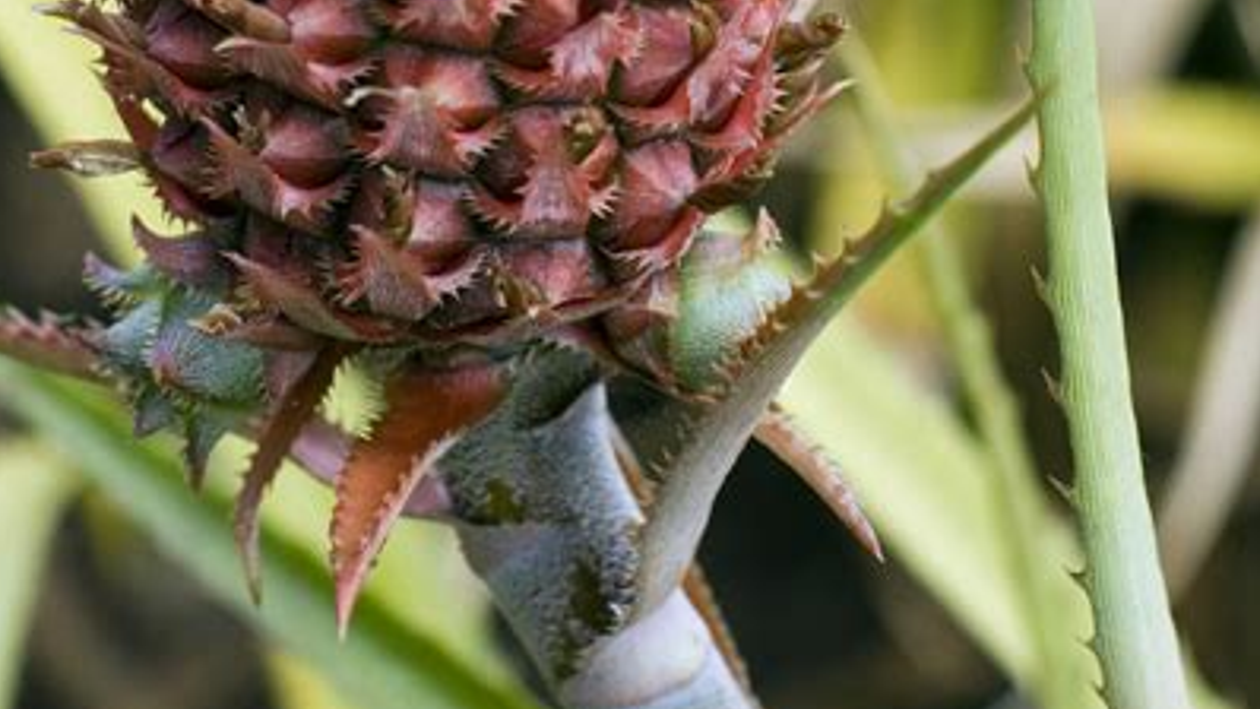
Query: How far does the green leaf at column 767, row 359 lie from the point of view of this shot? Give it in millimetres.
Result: Roughly 282 millimeters.
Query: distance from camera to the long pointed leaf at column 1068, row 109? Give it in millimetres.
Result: Roughly 287 millimeters.
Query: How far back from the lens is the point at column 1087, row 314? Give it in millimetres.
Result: Roughly 284 millimeters.
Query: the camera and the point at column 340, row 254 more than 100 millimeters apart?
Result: Yes.
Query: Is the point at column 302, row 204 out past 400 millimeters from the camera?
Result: No.
